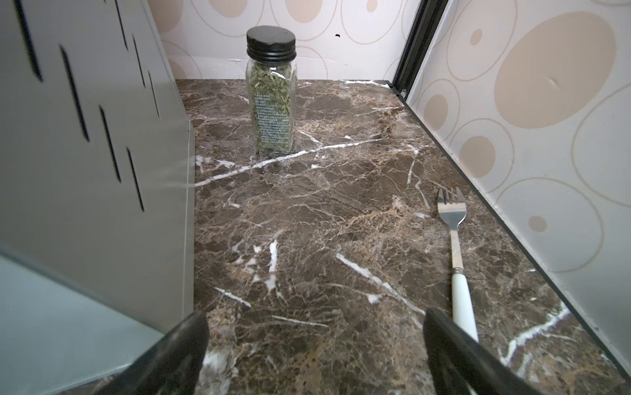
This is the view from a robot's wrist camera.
Is the fork to the gripper's left or to its right? -> right
Looking down the gripper's axis, how far ahead of the tips is the fork in metres? Roughly is fine. Just the number. -> 0.12
